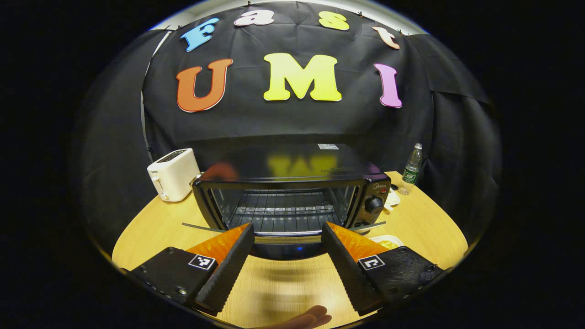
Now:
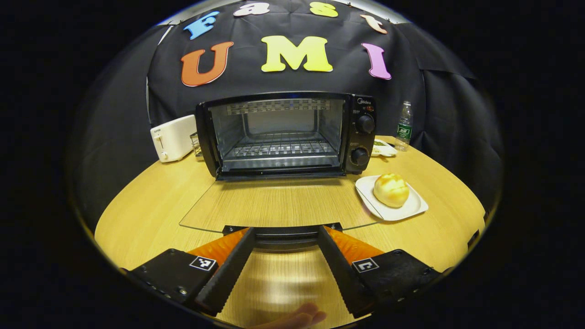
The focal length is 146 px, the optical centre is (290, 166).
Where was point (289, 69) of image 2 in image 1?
[295, 97]
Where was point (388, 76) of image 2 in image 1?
[399, 104]
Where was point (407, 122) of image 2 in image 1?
[414, 167]
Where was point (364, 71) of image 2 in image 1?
[375, 100]
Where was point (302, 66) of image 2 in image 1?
[309, 94]
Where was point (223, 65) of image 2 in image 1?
[222, 89]
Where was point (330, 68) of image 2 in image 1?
[338, 97]
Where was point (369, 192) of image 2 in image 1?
hidden
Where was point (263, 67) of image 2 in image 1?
[265, 95]
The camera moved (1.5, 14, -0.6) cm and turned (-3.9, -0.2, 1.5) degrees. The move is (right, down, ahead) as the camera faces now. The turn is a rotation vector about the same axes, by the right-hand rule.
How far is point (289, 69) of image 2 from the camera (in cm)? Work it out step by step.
Same point in image 1: (295, 97)
Lens distortion: too large to triangulate
Depth by eye ≈ 50.2 cm
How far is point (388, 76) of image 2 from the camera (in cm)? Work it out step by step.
Same point in image 1: (399, 104)
Lens distortion: too large to triangulate
Depth by eye ≈ 51.0 cm
